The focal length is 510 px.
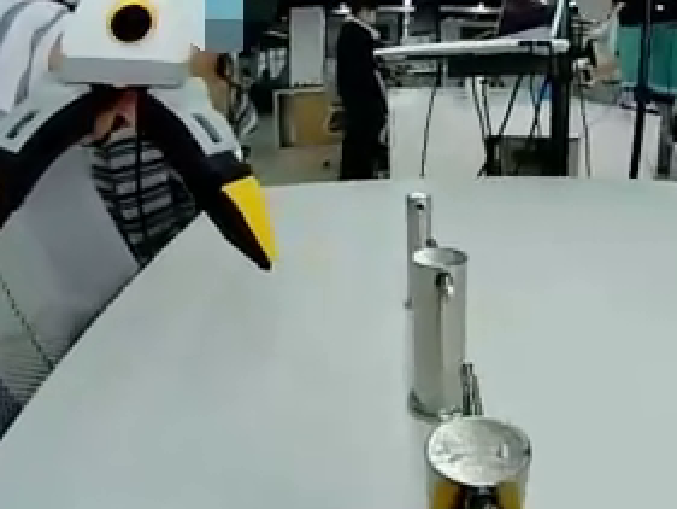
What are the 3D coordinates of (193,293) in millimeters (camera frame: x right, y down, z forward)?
(-96, 23, 328)

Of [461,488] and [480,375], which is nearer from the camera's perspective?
[461,488]

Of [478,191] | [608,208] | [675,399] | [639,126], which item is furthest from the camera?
[639,126]

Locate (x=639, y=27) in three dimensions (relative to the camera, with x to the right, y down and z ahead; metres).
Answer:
(1.042, -0.869, 1.505)

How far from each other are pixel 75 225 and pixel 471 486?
352 mm

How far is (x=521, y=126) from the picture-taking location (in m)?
1.914

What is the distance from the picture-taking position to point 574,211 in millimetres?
454

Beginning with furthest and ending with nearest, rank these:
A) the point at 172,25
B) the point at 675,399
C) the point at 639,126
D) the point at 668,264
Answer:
the point at 639,126 → the point at 668,264 → the point at 172,25 → the point at 675,399

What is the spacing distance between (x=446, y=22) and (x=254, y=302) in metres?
5.109

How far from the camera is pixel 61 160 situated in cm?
35.1

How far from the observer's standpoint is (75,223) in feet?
1.142

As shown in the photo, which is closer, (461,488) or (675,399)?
(461,488)

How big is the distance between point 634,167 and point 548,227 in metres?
1.592

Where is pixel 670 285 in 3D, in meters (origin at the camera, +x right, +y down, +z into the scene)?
(0.215, 0.017, 0.282)

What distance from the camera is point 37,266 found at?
30.3 centimetres

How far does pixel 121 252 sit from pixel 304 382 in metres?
0.233

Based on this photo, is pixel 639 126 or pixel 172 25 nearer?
pixel 172 25

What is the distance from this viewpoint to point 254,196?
255 millimetres

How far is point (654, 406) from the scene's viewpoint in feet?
0.570

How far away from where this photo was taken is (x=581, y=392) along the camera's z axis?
0.627ft

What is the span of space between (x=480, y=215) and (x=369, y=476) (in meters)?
0.330

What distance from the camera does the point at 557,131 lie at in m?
0.821

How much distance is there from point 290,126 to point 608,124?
12.777 feet
